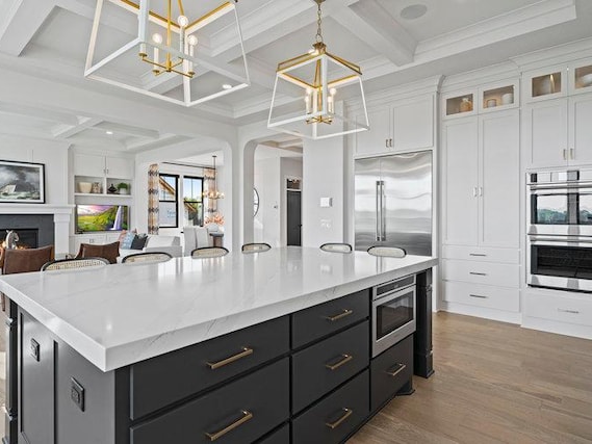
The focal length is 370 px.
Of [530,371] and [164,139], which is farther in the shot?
[164,139]

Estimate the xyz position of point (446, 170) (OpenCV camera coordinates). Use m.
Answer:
(1.80, -0.62, 4.38)

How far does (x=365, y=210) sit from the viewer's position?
4.98 metres

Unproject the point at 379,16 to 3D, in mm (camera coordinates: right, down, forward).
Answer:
(716, -1765, 3168)

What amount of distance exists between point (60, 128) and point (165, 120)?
9.28ft

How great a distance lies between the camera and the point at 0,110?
566 centimetres

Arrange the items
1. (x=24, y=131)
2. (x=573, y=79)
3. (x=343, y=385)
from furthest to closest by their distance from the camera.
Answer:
(x=24, y=131) → (x=573, y=79) → (x=343, y=385)

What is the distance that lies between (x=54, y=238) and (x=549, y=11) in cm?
858

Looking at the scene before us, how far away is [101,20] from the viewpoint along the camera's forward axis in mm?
3060

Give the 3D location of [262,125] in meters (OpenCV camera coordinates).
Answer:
(-0.54, -1.59, 6.14)

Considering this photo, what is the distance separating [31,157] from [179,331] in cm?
804

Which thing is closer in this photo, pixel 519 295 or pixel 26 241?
pixel 519 295

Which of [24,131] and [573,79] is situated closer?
[573,79]

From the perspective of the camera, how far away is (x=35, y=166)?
24.3 feet

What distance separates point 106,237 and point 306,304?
822cm

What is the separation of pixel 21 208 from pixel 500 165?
316 inches

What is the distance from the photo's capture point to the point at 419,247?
4.53 metres

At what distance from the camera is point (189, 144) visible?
7530mm

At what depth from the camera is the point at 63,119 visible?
6202 millimetres

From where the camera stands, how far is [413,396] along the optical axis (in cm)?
241

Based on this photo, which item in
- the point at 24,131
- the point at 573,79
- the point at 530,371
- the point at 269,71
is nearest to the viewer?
the point at 530,371

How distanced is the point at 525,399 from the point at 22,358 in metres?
2.83

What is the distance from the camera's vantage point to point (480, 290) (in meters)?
4.13
